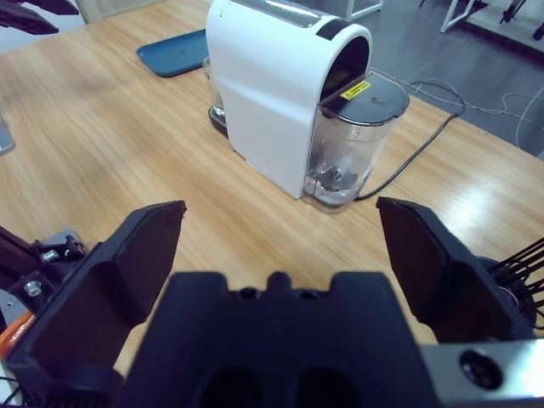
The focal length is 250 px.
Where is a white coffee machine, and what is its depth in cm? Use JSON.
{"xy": [293, 81], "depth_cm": 26.9}
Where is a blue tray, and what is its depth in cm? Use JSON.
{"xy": [171, 57], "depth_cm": 64.1}
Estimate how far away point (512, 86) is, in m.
2.079
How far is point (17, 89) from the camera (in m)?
0.554
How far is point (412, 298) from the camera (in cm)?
8.9
